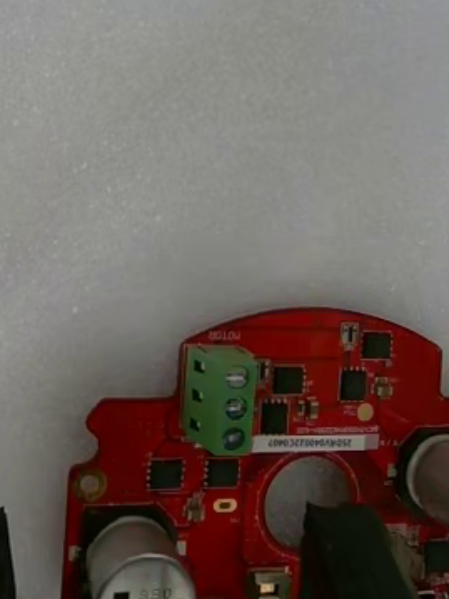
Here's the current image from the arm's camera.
depth to the board near (277, 484) - 5.2 inches
point (327, 289) distance to camera - 5.1 inches
point (40, 2) depth - 4.1 inches
lens-to-point (10, 264) distance - 4.4 inches
camera-to-point (116, 389) distance - 4.8 inches
point (446, 406) camera depth - 5.5 inches
viewer distance to point (197, 566) - 5.0 inches
depth reading for point (181, 548) - 4.9 inches
